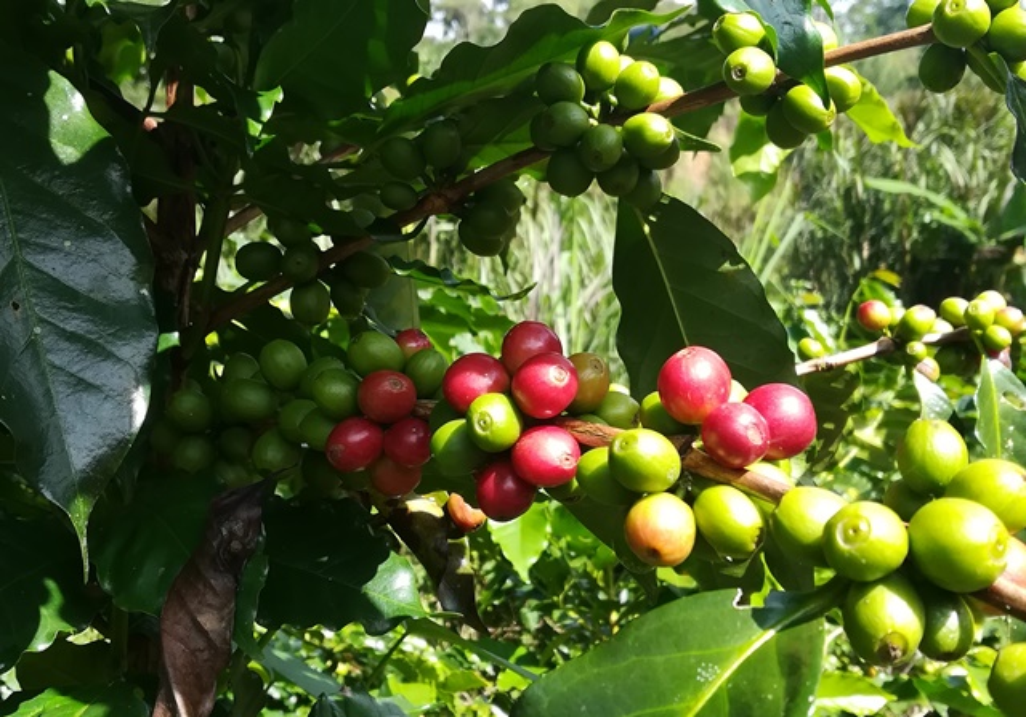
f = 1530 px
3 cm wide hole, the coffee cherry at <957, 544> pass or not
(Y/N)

Y

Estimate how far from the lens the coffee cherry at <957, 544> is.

Approx. 220 mm

